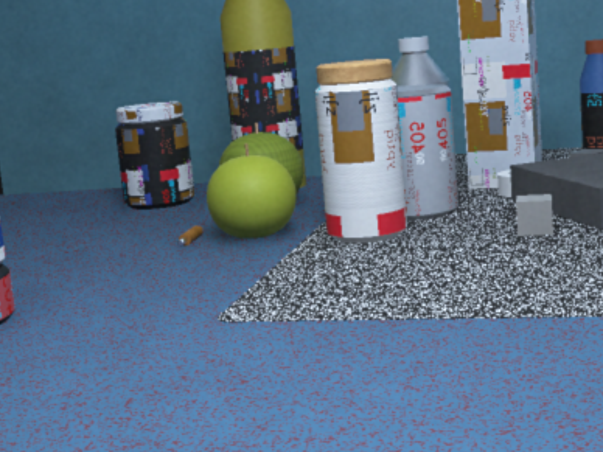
- the spot at pixel (153, 160) distance to camera: 1056 mm
- the bottle at (602, 98) distance to camera: 1058 mm
- the block at (533, 215) distance to camera: 790 mm
- the box at (499, 76) distance to camera: 985 mm
